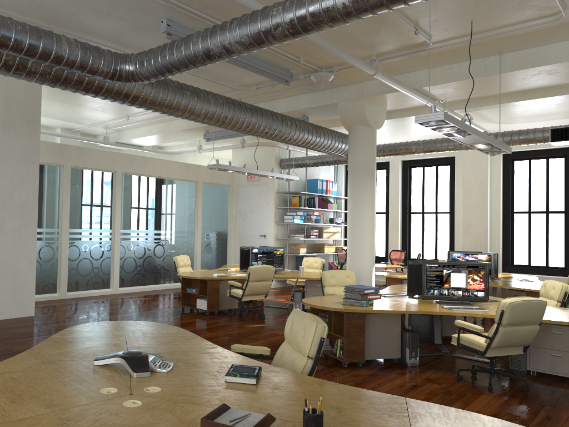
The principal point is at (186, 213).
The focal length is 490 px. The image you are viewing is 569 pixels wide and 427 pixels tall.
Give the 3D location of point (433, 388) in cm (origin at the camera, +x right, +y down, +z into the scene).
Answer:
(266, 189, 530)

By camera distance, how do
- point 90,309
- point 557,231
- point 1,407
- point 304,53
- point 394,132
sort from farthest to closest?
1. point 557,231
2. point 394,132
3. point 90,309
4. point 304,53
5. point 1,407

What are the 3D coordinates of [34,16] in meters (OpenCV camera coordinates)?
(-2.02, -2.63, 6.57)

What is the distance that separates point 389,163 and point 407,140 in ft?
3.66

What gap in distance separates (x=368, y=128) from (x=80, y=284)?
714 centimetres

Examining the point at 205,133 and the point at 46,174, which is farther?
the point at 205,133

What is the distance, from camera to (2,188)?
858 cm

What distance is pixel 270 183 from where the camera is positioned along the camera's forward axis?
47.3ft

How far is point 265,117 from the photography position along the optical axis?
8514 millimetres

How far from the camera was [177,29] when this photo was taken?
21.6 ft

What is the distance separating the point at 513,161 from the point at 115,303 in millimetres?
11423

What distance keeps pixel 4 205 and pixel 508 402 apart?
7.65 metres

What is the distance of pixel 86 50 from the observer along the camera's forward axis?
540 centimetres

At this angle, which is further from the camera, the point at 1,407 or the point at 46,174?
the point at 46,174

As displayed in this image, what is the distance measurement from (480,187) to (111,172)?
1007 cm

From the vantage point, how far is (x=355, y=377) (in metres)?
5.66

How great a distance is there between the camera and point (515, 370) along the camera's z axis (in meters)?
6.10

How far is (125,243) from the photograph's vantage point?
12.5 metres

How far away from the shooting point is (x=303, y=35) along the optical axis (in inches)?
170

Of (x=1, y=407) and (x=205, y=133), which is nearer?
(x=1, y=407)

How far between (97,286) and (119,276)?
689 mm

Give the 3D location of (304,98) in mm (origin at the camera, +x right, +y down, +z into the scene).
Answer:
(2393, -2335, 9978)

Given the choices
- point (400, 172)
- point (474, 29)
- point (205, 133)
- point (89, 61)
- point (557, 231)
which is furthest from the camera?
point (557, 231)
